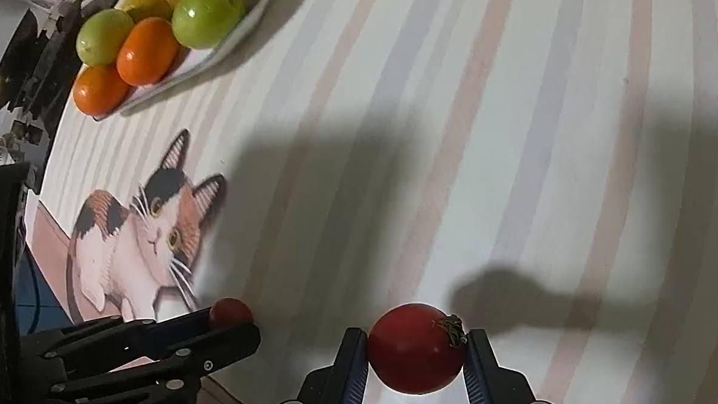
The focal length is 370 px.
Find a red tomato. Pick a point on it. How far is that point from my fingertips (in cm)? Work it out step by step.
Where the fingertips would meet: at (417, 347), depth ≈ 12.9 cm
Red tomato: at (415, 347), depth ≈ 11.1 cm
Forward = object depth − fingertip depth = 11.1 − 12.9 = -1.8 cm
Right of the fingertips ≈ -0.1 cm
Down from the fingertips ≈ -0.5 cm
Straight-line distance = √(forward² + right² + down²) = √((-1.8)² + (-0.1)² + (-0.5)²) = 1.9 cm
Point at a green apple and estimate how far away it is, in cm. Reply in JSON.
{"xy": [210, 6], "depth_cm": 18.3}
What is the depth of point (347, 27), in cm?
20.3
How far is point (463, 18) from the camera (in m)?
0.18
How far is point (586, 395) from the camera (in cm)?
14.5
